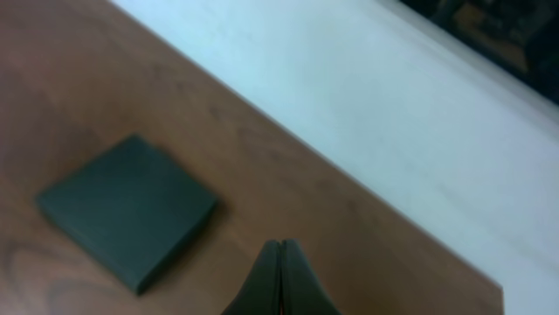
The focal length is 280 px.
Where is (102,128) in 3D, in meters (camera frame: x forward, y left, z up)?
(0.598, 0.370, 0.059)

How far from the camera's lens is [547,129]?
541 mm

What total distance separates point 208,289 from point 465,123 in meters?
0.612

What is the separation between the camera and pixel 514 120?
0.557 metres

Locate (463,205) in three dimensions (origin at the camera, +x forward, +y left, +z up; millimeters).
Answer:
(690, -458, -121)

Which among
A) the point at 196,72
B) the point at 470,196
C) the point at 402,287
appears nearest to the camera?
the point at 402,287

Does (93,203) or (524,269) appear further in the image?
(524,269)

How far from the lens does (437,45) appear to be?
0.552m

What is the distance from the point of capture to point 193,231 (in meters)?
0.473

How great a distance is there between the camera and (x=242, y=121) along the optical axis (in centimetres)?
75.8

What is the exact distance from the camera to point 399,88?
0.625 metres

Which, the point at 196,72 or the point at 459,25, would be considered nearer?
the point at 459,25

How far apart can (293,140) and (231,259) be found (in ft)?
1.206

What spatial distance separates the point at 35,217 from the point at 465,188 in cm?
87.1

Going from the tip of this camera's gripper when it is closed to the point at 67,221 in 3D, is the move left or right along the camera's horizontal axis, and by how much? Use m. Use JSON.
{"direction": "left", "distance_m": 0.298}

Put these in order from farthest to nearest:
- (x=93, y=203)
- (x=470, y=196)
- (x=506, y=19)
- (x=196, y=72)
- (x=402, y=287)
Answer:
(x=196, y=72) > (x=470, y=196) > (x=402, y=287) > (x=506, y=19) > (x=93, y=203)

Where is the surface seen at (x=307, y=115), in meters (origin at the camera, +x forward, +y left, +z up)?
(0.761, -0.081, 0.109)

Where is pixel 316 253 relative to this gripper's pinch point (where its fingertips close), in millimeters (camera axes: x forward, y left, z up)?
(509, -85, -173)

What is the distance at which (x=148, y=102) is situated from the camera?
26.79 inches

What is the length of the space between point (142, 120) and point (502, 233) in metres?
0.895

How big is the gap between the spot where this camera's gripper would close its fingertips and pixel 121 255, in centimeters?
38.9

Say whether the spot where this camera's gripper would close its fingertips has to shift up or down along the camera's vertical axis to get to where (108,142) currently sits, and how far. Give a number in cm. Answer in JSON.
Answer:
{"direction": "up", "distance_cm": 6.3}

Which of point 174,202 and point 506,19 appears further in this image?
point 506,19

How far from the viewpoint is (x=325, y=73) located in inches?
26.89

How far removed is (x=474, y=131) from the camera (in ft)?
1.967

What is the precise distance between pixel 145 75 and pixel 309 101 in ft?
1.412

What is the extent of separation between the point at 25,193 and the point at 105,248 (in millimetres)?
211
